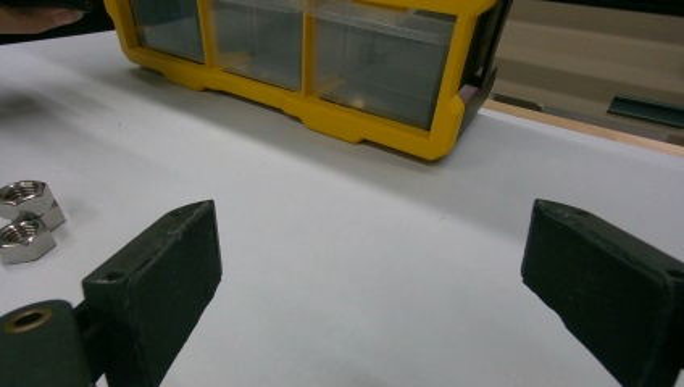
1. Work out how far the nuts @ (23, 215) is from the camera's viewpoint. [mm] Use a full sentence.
The camera sees the nuts @ (23, 215) at a depth of 183 mm.
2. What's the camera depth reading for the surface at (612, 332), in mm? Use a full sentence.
The surface at (612, 332) appears at a camera distance of 69 mm.
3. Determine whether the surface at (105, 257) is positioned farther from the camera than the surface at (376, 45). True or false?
false
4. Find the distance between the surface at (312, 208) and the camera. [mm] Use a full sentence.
From the lens, the surface at (312, 208) is about 224 mm away.
